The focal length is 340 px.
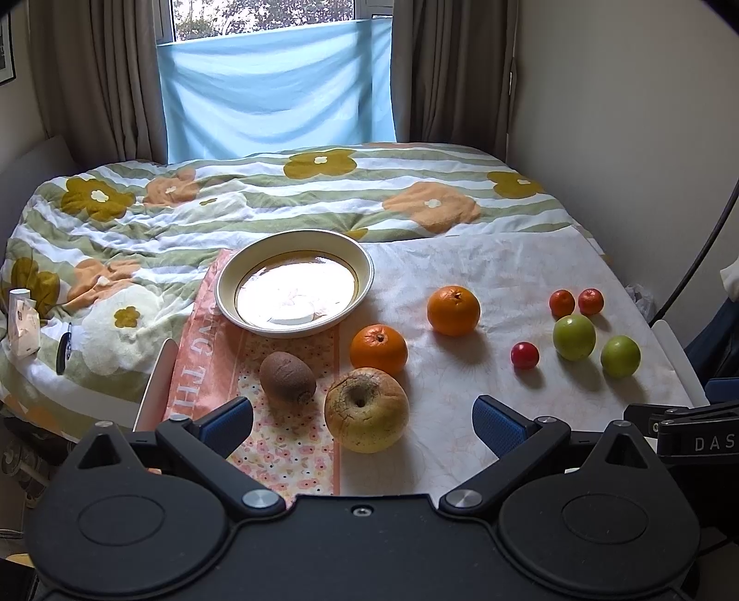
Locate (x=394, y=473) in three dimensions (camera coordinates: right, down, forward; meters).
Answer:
(0.028, 0.132, 0.281)

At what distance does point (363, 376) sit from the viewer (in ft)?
0.924

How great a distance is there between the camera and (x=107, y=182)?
1.018 meters

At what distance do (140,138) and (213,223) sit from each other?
0.865 metres

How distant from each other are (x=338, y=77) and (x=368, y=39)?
0.243 m

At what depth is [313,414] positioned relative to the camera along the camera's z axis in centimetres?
32.2

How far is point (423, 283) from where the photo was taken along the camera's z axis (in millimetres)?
447

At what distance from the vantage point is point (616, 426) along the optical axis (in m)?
0.080

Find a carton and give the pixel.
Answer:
[23, 324]

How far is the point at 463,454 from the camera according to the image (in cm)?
29.0

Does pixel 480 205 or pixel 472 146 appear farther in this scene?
pixel 472 146

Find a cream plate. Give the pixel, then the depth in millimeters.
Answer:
(231, 278), 432 millimeters

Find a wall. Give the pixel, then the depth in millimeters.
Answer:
(624, 116), 686 millimeters

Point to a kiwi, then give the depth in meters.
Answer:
(287, 376), 0.312 meters

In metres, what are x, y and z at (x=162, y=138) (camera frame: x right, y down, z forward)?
(-0.962, -0.883, 1.283)

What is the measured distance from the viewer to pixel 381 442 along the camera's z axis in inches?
10.28

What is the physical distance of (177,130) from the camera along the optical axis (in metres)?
1.320

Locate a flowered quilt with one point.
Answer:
[231, 194]

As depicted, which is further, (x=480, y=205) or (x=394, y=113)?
(x=394, y=113)

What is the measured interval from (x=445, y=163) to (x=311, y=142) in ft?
2.342

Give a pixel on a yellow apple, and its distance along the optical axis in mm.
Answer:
(367, 409), 262 mm

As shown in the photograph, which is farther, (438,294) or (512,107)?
(512,107)

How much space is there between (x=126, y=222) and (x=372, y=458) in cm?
112.6
